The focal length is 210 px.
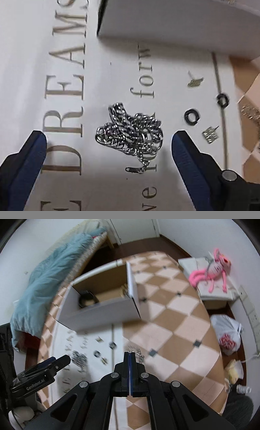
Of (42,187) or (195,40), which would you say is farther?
(195,40)

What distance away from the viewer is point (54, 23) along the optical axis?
152 mm

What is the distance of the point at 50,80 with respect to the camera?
14.2cm

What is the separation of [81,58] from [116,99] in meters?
0.041

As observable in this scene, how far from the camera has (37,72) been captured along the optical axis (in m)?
0.140

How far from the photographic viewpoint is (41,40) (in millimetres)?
146

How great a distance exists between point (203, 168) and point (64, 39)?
13.2cm

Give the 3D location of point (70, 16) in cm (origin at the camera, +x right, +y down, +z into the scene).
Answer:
(-4.9, -7.3, 15.7)

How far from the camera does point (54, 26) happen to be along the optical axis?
0.151 metres

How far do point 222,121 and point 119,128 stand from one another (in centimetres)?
9.5

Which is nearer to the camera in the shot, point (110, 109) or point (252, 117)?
point (110, 109)

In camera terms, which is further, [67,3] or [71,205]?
[67,3]

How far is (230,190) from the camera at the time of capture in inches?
2.77

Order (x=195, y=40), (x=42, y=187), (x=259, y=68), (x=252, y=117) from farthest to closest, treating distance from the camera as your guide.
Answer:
(x=259, y=68) > (x=252, y=117) > (x=195, y=40) > (x=42, y=187)

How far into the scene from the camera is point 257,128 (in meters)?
0.188

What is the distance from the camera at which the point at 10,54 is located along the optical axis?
136 millimetres

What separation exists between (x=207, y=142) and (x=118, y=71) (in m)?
0.095

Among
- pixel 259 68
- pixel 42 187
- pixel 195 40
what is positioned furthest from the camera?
pixel 259 68

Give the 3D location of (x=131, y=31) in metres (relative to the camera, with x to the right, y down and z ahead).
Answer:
(0.002, -0.057, 0.153)

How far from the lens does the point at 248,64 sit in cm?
20.5

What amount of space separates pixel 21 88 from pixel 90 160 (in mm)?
70

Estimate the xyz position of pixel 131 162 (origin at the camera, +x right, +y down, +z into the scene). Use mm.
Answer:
(1, 41, 146)

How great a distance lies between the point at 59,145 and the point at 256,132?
0.604ft
